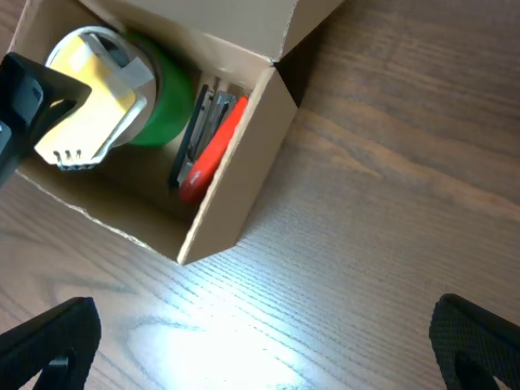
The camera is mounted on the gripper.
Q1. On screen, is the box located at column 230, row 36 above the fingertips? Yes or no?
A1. Yes.

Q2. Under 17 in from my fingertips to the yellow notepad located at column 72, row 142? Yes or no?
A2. yes

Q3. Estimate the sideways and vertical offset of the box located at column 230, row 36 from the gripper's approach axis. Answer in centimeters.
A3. Move 2.0 cm left and 7.0 cm up.

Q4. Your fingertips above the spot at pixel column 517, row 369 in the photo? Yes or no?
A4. Yes.

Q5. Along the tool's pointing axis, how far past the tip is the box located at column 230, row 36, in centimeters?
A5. Looks like 15.5 cm.

